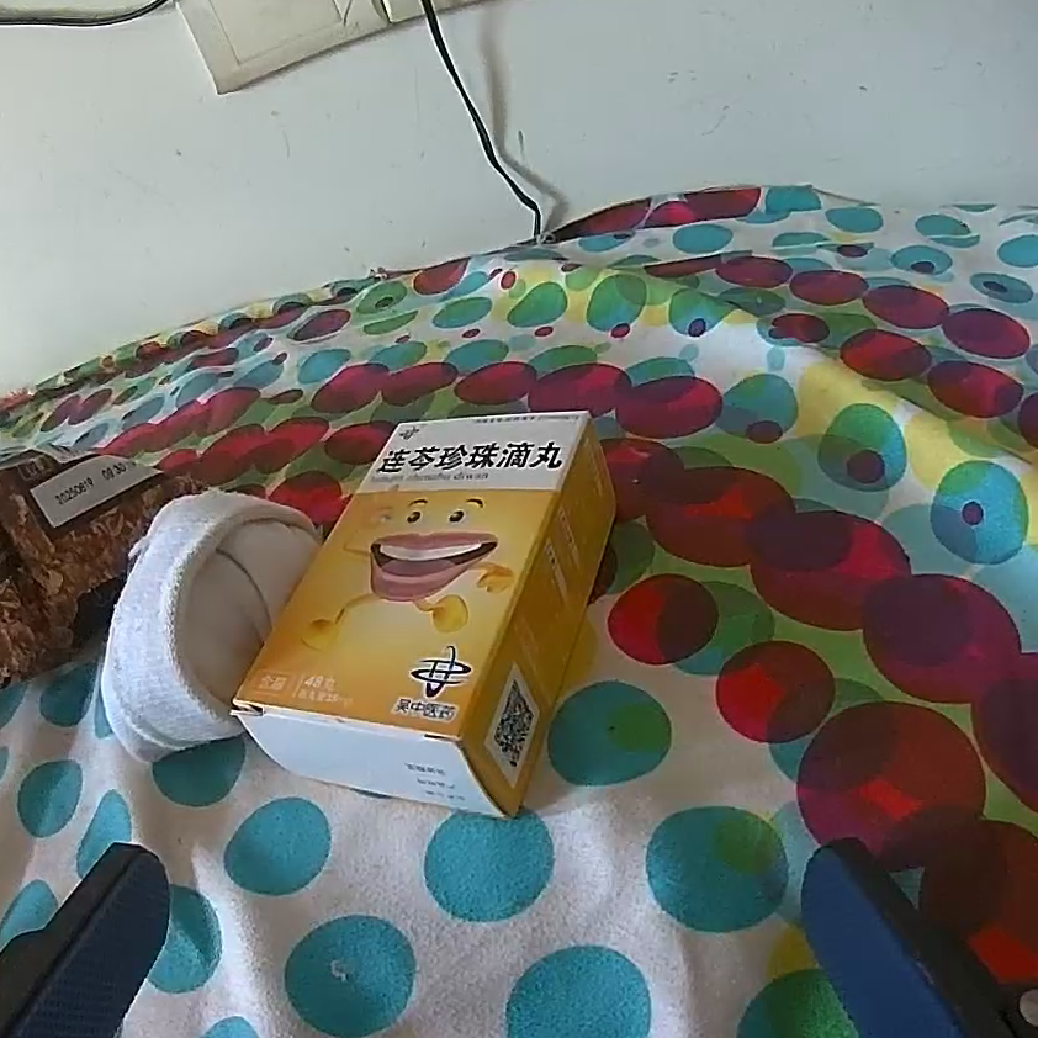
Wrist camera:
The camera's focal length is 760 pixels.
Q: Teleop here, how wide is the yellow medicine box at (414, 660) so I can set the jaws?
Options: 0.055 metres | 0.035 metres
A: 0.055 metres
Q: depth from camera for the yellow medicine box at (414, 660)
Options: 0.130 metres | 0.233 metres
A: 0.130 metres
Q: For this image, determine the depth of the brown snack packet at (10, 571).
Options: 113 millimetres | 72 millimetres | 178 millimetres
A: 178 millimetres
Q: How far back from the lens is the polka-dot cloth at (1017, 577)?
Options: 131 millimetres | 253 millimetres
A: 131 millimetres
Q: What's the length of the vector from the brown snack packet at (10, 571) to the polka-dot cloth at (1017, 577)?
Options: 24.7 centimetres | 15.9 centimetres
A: 24.7 centimetres
